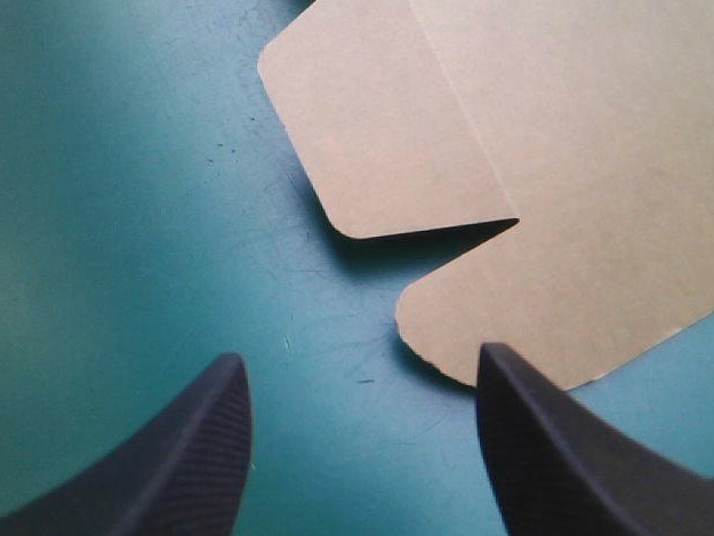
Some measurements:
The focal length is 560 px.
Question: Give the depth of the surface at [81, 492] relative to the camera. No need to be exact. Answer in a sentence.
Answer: It's 0.07 m away.

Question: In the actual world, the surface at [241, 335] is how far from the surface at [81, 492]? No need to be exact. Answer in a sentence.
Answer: My estimate is 0.27 m.

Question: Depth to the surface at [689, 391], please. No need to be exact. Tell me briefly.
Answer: 0.32 m.

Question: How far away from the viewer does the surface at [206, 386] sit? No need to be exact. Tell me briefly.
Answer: About 0.10 m from the camera.

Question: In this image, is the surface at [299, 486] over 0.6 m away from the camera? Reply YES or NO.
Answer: NO

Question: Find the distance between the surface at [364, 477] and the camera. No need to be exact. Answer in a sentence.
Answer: That's 0.31 m.

